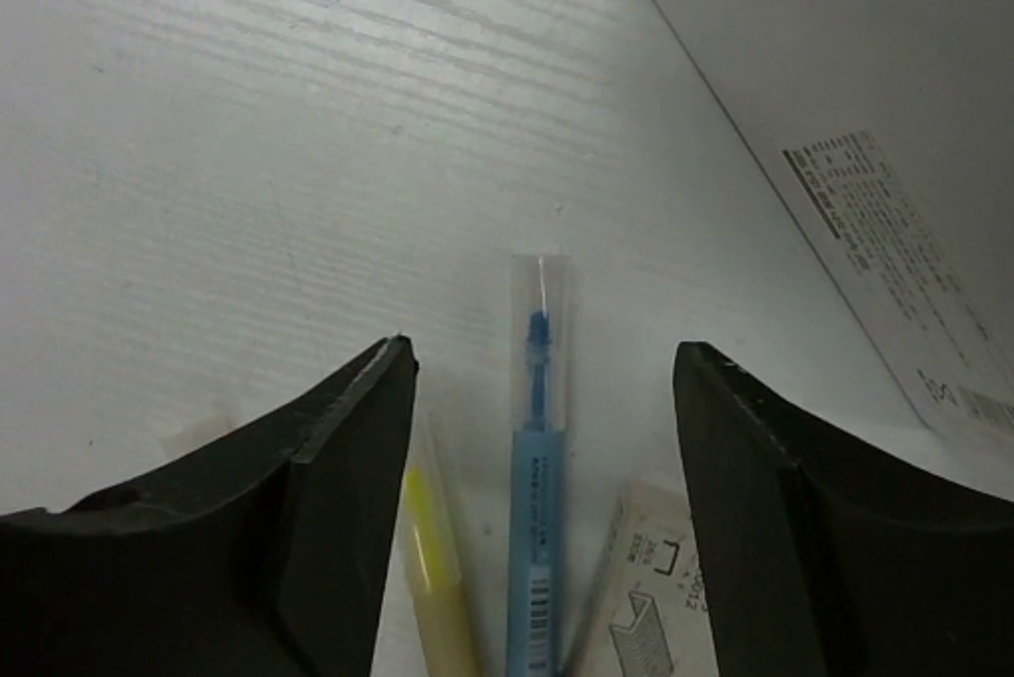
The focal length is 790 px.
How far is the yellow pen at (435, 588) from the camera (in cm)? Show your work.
Actual span ≈ 1.2 cm
Edge pixels: (411, 594), (462, 583)
Span in pixels = √((462 - 411)² + (594 - 583)²) = 52 px
Depth = focal length × actual span / span in pixels = 790 × 1.2 / 52 = 18.2 cm
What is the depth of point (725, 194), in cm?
18.0
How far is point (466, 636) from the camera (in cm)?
17.2
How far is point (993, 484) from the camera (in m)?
0.180
